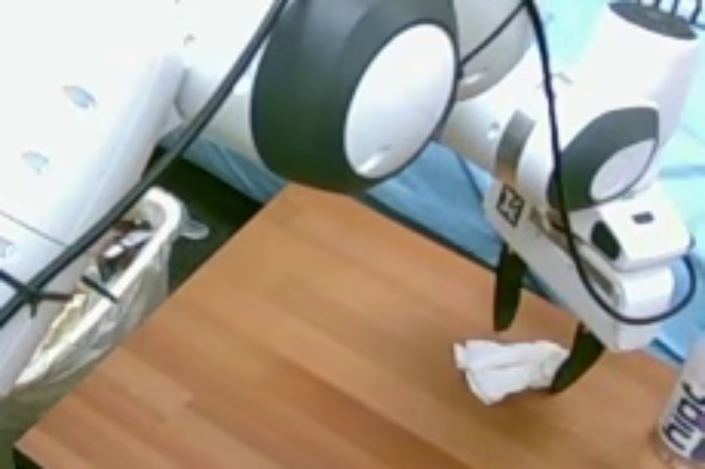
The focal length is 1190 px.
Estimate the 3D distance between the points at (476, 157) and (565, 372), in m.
0.25
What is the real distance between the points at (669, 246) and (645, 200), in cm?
4.3
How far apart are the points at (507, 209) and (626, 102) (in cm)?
22.9
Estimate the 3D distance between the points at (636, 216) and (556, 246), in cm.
8.7
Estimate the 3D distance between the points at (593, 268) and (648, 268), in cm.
5.6
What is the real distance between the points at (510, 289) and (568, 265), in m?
0.10
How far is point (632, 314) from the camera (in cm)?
91.6
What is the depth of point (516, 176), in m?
0.85
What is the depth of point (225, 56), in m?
0.49
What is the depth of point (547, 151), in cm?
81.9
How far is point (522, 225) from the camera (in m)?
1.03
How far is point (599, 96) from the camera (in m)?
0.82
